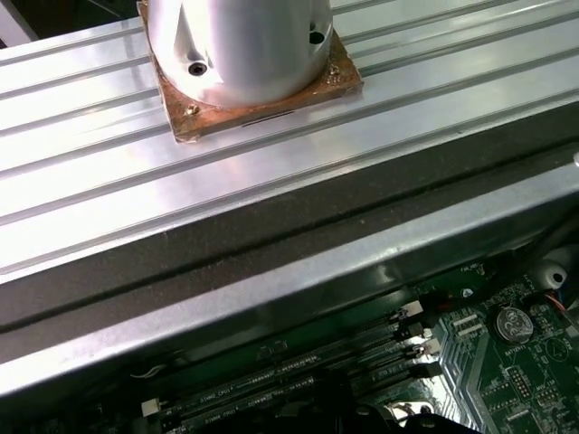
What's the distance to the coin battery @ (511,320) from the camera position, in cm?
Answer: 20.0 centimeters.
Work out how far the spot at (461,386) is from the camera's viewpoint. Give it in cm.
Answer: 19.2 centimeters.
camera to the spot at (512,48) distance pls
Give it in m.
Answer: 0.314 meters.
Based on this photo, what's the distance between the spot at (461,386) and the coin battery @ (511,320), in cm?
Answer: 4.7 centimeters.
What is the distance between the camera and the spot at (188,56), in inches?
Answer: 10.3 inches.
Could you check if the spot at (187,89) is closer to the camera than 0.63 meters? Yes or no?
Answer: Yes.
